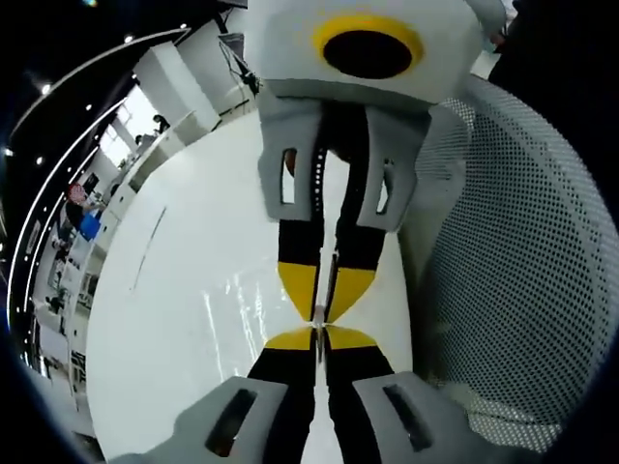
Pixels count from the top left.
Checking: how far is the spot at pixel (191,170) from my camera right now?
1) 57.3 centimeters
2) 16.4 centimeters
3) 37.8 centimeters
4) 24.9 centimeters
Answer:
1) 57.3 centimeters
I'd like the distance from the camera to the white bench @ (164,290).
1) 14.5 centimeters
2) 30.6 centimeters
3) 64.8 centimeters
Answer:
2) 30.6 centimeters
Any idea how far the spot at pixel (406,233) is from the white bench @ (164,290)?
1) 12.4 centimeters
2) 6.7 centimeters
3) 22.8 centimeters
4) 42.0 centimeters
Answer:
4) 42.0 centimeters
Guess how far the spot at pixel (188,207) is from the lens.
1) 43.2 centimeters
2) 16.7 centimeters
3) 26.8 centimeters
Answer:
1) 43.2 centimeters
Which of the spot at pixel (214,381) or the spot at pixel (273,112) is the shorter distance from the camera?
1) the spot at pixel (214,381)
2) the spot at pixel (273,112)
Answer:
2) the spot at pixel (273,112)
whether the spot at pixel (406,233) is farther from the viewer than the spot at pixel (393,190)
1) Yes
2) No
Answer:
1) Yes
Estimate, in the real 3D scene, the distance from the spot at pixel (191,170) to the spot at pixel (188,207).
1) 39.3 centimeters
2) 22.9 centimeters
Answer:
2) 22.9 centimeters
